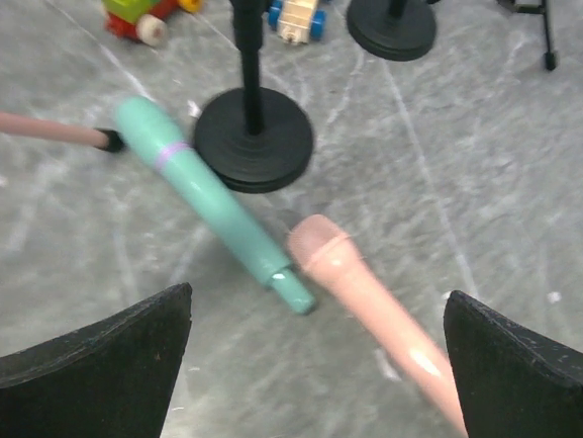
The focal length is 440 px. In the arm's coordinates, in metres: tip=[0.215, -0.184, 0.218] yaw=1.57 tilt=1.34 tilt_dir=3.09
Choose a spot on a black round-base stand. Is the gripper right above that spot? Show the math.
Black round-base stand: pixel (390, 25)
Spot straight below the gripper: (274, 385)
Gap right in the picture ≈ 0.103 m
Gap up in the picture ≈ 0.392 m
Picture right, in the arm's axes = (cos(yaw), sin(yaw)) = (cos(1.57), sin(1.57)) = (0.001, 1.000)
Picture up, in the arm's axes = (-sin(yaw), cos(yaw)) = (-1.000, 0.001)
Move = gap right × picture right + gap up × picture up = 0.103 × (0.001, 1.000) + 0.392 × (-1.000, 0.001) = (-0.392, 0.103) m
Target = tip + move = (0.215, -0.184) + (-0.392, 0.103) = (-0.177, -0.081) m
Length of the move = √((-0.392)² + 0.103²) = 0.405 m
Lined up (within 0.02 m)? 0.405 ≥ 0.02, so no
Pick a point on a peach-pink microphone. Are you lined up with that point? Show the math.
Peach-pink microphone: pixel (324, 252)
Spot straight below the gripper: (274, 385)
Gap right in the picture ≈ 0.030 m
Gap up in the picture ≈ 0.093 m
Picture right, in the arm's axes = (cos(yaw), sin(yaw)) = (cos(1.57), sin(1.57)) = (0.001, 1.000)
Picture up, in the arm's axes = (-sin(yaw), cos(yaw)) = (-1.000, 0.001)
Move = gap right × picture right + gap up × picture up = 0.030 × (0.001, 1.000) + 0.093 × (-1.000, 0.001) = (-0.093, 0.030) m
Target = tip + move = (0.215, -0.184) + (-0.093, 0.030) = (0.122, -0.154) m
Length of the move = √((-0.093)² + 0.030²) = 0.098 m
Lined up (within 0.02 m)? 0.098 ≥ 0.02, so no
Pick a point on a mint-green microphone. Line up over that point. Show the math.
Mint-green microphone: pixel (149, 132)
Spot straight below the gripper: (274, 385)
Gap right in the picture ≈ -0.120 m
Gap up in the picture ≈ 0.193 m
Picture right, in the arm's axes = (cos(yaw), sin(yaw)) = (cos(1.57), sin(1.57)) = (0.001, 1.000)
Picture up, in the arm's axes = (-sin(yaw), cos(yaw)) = (-1.000, 0.001)
Move = gap right × picture right + gap up × picture up = -0.120 × (0.001, 1.000) + 0.193 × (-1.000, 0.001) = (-0.193, -0.120) m
Target = tip + move = (0.215, -0.184) + (-0.193, -0.120) = (0.022, -0.304) m
Length of the move = √((-0.193)² + (-0.120)²) = 0.227 m
Lined up before moving (within 0.02 m)? 0.227 ≥ 0.02, so no
